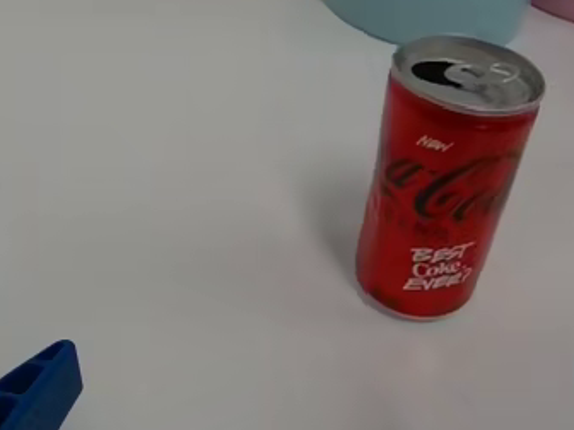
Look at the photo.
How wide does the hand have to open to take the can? about 48mm
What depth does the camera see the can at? about 214mm
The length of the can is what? about 109mm
